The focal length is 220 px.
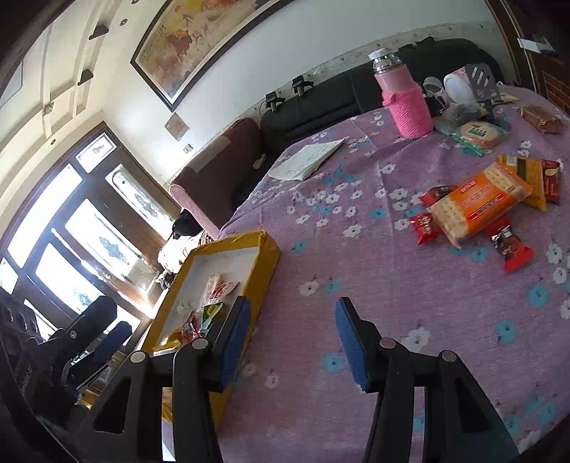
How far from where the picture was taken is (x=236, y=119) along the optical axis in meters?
1.768

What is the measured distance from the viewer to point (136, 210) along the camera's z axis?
253.6cm

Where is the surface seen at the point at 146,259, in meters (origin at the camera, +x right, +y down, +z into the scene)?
(-2.036, 0.196, 2.606)

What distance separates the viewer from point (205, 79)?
4.811 ft

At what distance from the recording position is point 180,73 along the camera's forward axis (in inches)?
55.96

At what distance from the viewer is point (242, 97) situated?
1.565 m

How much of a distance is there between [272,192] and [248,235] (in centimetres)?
19.4

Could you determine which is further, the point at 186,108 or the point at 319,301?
the point at 186,108

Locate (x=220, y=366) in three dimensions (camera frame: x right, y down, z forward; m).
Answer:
(-0.024, 0.041, 0.064)

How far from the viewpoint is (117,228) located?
2.288 m

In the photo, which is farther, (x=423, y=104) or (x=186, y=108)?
(x=186, y=108)

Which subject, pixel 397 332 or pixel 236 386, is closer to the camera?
pixel 397 332

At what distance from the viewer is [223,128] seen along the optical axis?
1879mm

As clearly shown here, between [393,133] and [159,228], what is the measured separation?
326.0 cm

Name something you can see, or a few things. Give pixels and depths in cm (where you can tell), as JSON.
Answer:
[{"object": "round biscuit pack", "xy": [477, 132]}, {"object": "orange cracker pack", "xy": [477, 203]}, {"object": "pink-sleeved flask", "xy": [406, 100], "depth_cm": 27.9}]

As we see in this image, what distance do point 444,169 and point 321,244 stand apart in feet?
0.695

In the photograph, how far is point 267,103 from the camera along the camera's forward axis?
143.1cm

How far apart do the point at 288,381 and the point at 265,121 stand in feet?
5.601
